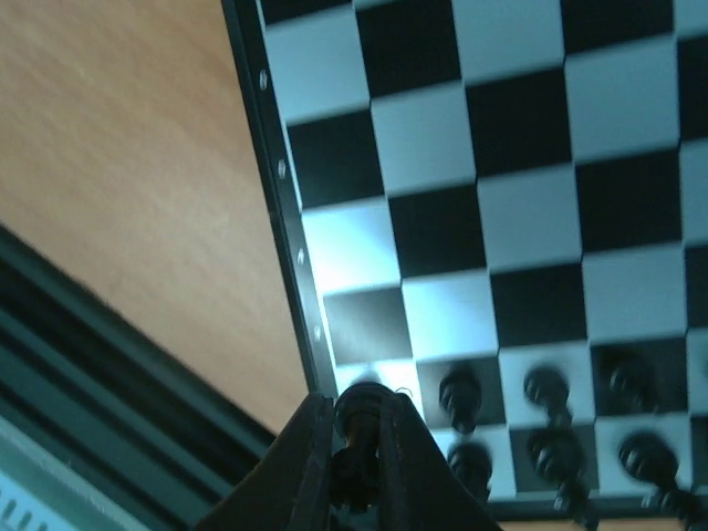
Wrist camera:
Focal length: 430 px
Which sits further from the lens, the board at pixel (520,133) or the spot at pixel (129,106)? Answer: the spot at pixel (129,106)
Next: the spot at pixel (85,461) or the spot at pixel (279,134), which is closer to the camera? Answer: the spot at pixel (279,134)
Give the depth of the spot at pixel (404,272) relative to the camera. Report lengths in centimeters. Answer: roughly 16.1 centimetres
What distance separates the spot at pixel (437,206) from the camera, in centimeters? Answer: roughly 15.4 centimetres
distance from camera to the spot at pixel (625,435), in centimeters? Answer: roughly 16.1 centimetres
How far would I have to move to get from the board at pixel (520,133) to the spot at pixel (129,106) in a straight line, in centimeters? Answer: roughly 15.6 centimetres
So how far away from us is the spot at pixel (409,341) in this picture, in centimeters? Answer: roughly 16.7 centimetres
